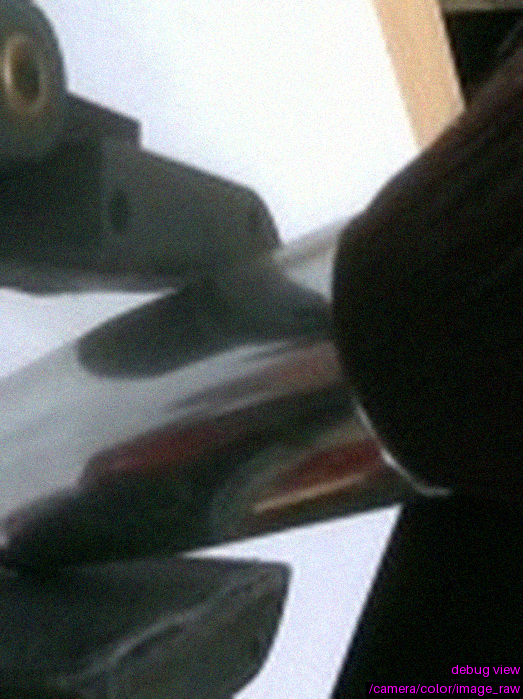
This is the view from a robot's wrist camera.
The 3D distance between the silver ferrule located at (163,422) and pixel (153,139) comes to 27 centimetres.
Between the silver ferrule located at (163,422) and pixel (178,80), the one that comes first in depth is the silver ferrule located at (163,422).
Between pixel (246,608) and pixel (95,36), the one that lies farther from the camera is pixel (95,36).
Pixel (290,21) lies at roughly 40 centimetres from the camera.
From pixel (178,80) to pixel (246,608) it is 28 centimetres.
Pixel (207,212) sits 9 centimetres from the camera.
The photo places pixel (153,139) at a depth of 34 centimetres.
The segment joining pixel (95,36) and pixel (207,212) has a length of 23 centimetres.
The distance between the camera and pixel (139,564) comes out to 10 centimetres.
